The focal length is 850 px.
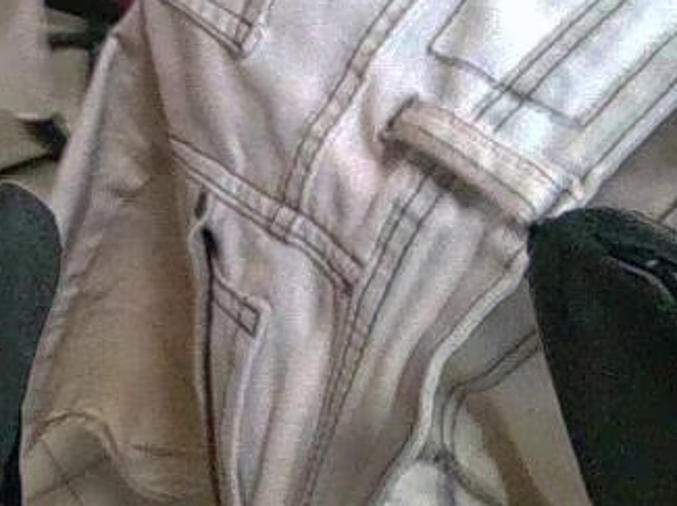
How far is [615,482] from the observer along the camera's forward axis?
84 millimetres

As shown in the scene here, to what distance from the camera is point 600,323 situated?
0.088 metres

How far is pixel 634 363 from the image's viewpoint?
0.083 m

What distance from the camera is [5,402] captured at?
3.00 inches

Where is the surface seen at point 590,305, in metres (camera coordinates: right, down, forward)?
(0.025, 0.005, 0.089)

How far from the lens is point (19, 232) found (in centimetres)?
8.3

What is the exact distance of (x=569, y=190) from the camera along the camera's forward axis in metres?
0.211

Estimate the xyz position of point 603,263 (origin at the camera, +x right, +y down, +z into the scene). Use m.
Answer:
(0.025, 0.001, 0.085)

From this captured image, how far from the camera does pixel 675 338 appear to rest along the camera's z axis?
0.077 metres

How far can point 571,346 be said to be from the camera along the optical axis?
0.309 ft

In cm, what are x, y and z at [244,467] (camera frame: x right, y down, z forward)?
(-2.9, 6.6, 26.7)

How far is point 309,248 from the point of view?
25.7cm
